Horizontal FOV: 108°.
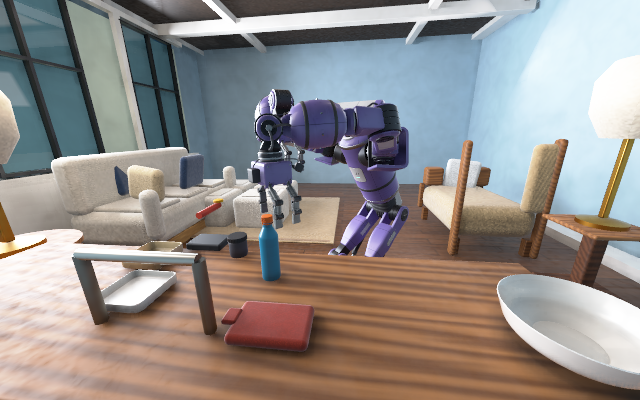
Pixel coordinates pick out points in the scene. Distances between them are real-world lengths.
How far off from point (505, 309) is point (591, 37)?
12.398ft

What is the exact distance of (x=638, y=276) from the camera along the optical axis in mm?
1895

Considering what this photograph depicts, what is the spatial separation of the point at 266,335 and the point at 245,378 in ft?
0.256

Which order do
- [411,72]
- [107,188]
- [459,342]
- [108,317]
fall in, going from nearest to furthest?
1. [459,342]
2. [108,317]
3. [107,188]
4. [411,72]

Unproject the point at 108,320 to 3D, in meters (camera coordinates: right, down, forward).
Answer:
(-0.512, 0.292, 0.570)

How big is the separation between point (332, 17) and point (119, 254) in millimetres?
4199

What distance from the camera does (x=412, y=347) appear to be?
0.485 meters

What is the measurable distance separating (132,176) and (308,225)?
194.8 centimetres

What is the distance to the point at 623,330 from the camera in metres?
0.478

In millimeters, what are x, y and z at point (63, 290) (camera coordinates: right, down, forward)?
(-745, 263, 683)

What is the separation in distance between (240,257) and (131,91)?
13.043 feet

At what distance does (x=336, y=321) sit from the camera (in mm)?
555

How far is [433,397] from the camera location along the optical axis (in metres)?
0.394

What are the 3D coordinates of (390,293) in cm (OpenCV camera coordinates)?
(19.4, 25.7, 64.8)

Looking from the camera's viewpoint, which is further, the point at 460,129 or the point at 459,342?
the point at 460,129

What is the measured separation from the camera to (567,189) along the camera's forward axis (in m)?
2.758

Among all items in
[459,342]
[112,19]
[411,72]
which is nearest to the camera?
[459,342]

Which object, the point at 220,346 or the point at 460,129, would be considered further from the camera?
the point at 460,129

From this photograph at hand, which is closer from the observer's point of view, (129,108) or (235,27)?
(129,108)

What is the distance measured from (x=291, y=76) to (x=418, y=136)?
3.101 m

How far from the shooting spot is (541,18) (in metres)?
3.177

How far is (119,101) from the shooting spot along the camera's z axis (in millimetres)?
3355

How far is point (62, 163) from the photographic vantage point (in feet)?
6.999
